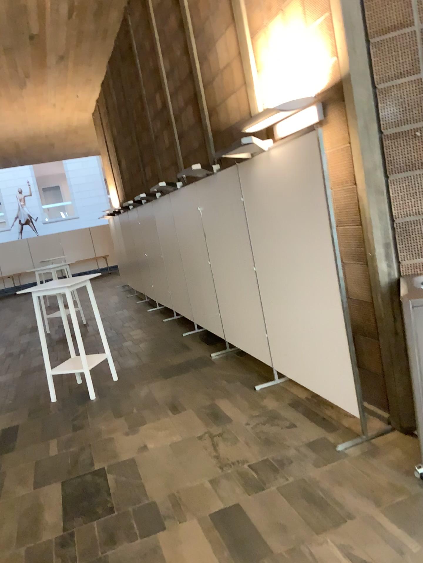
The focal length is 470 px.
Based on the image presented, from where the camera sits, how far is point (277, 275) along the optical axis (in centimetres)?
355

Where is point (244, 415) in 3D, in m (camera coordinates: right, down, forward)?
(0.26, 1.08, 3.58)

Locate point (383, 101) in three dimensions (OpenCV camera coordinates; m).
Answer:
(0.98, -0.99, 2.65)

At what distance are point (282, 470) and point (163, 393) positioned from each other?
183 centimetres

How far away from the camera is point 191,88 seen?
195 inches

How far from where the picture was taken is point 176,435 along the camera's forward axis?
3.46 meters

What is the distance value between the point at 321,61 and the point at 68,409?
364 cm

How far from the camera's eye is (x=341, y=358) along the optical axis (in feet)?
9.75

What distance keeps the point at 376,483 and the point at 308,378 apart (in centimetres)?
108

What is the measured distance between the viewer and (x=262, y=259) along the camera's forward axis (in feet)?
12.3

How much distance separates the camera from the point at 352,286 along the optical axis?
3.11 meters

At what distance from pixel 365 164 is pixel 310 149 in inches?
14.7

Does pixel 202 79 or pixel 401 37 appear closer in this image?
pixel 401 37

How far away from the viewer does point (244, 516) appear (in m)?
2.41

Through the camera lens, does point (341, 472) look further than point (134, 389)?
No

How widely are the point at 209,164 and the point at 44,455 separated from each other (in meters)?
2.76

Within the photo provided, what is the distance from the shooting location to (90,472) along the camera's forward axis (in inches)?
124

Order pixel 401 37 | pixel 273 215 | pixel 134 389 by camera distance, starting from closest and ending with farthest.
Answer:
pixel 401 37 → pixel 273 215 → pixel 134 389

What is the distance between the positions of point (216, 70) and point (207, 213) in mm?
1349

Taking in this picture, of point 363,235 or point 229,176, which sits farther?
point 229,176

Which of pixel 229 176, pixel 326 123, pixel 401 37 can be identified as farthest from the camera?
pixel 229 176

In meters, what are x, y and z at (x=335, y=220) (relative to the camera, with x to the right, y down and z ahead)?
(0.82, -0.37, 3.06)

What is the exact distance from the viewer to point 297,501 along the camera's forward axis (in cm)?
245
